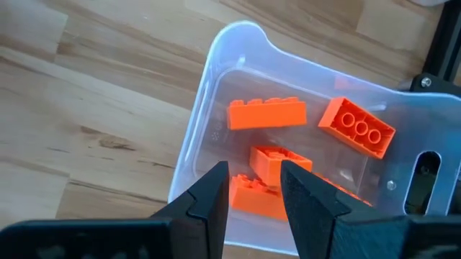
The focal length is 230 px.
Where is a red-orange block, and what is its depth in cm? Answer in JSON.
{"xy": [348, 121], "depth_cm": 21.4}
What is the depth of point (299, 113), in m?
0.19
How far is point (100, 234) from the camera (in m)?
0.04
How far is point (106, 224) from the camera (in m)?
0.04
